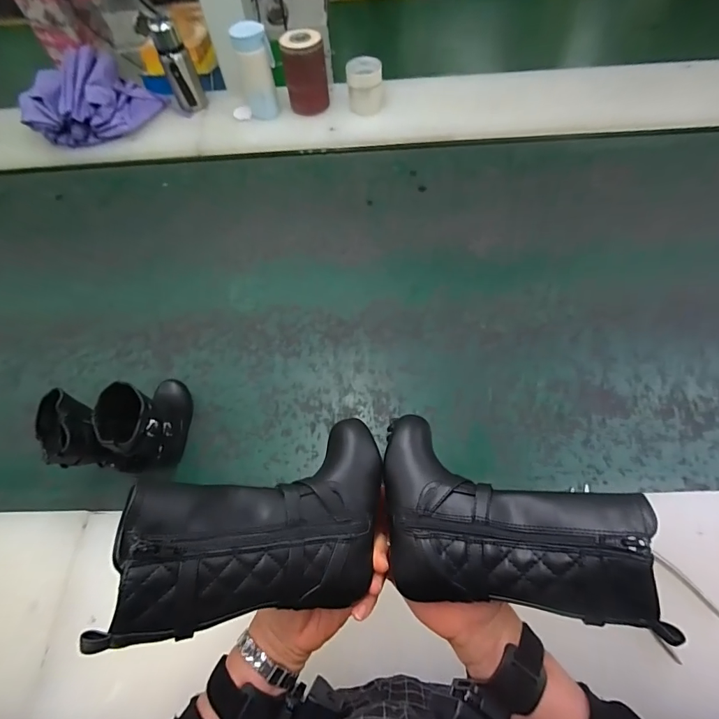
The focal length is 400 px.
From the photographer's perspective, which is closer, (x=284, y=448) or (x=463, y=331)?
(x=284, y=448)

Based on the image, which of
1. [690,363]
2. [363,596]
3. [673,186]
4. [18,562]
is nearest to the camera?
[363,596]

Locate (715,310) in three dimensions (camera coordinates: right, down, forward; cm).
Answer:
(69.4, -9.5, 78.5)

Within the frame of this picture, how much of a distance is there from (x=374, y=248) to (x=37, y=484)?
0.737 meters

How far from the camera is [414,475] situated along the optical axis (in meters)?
0.331

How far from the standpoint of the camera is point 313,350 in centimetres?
74.2

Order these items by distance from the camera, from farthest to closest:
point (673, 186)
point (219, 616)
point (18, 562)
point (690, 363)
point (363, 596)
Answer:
point (673, 186) → point (690, 363) → point (18, 562) → point (363, 596) → point (219, 616)

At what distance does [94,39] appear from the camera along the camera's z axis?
1175 mm

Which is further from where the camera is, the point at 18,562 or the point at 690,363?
the point at 690,363

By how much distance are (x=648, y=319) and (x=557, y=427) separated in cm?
32.7

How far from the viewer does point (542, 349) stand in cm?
72.4

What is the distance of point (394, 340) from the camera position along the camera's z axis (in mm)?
738

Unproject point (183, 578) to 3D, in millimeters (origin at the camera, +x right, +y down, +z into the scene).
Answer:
(-107, 133, 244)

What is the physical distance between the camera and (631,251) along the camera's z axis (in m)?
0.885

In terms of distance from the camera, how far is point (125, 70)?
1.259 meters

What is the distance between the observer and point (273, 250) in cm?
91.3

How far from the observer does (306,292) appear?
820 mm

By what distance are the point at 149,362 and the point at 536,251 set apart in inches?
32.14

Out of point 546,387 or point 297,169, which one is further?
point 297,169

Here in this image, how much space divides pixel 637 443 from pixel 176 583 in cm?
66.8

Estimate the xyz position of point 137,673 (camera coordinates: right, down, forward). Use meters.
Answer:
(-0.266, 0.377, 0.483)

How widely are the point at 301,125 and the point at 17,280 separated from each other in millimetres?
949

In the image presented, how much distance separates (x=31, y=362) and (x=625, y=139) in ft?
4.656
